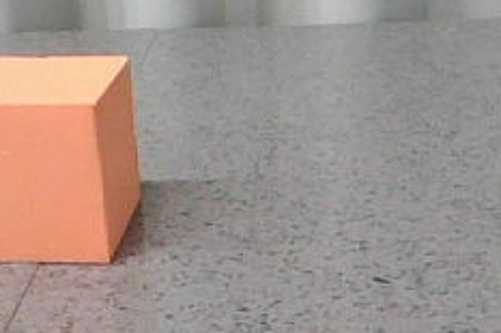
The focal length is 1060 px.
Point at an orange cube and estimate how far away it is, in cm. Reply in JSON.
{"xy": [39, 157], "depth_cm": 37.7}
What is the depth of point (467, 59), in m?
0.610
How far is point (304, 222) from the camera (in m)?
0.413
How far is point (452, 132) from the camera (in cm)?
49.8
